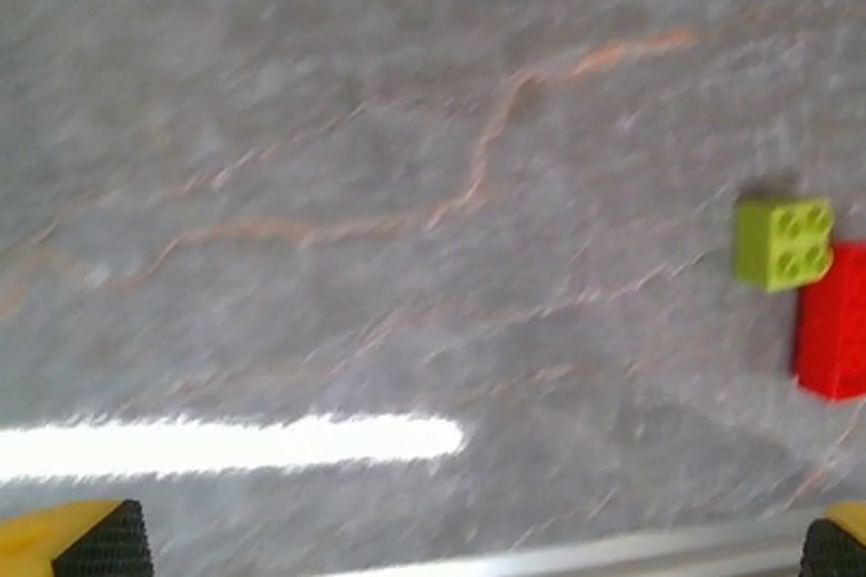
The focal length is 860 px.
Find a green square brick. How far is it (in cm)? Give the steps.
Location: (783, 232)
Opposite edges: (735, 244), (827, 244)
Apparent size = 827 - 735 = 92 px
Actual size ~ 3.6 cm
Distance = focal length * actual size / apparent size = 860 * 3.6 / 92 = 33.7 cm
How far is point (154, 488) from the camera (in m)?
0.240
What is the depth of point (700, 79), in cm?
31.6
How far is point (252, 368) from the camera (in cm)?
24.9
